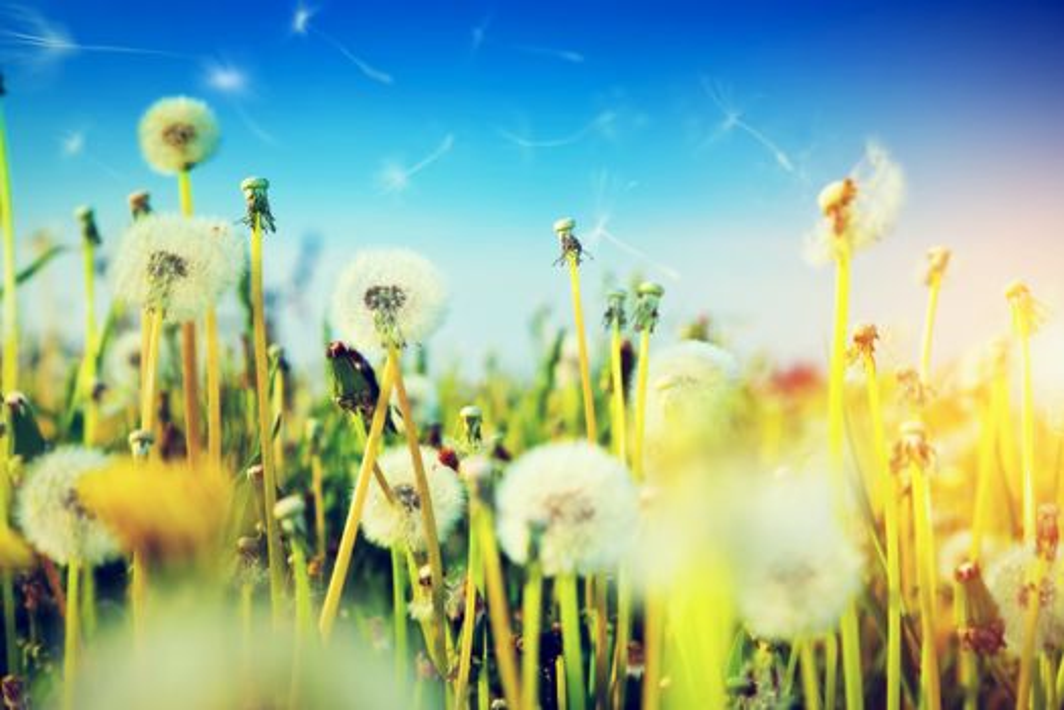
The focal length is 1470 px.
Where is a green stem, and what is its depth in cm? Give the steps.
Location: (264, 418)
Opposite edges: (256, 216), (276, 621)
Span in the image = √((276 - 256)² + (621 - 216)²) = 405 px
Real span ≈ 12.9 cm
Depth = focal length · real span / span in the image = 1470 · 12.9 / 405 = 46.8 cm
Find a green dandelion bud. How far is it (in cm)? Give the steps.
Location: (351, 380)
Opposite edges: (335, 341), (367, 418)
Span in the image = √((367 - 335)² + (418 - 341)²) = 83 px
Real span ≈ 2.7 cm
Depth = focal length · real span / span in the image = 1470 · 2.7 / 83 = 47.8 cm
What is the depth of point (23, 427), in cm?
54.3
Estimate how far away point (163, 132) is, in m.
0.55
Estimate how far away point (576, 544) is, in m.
0.40
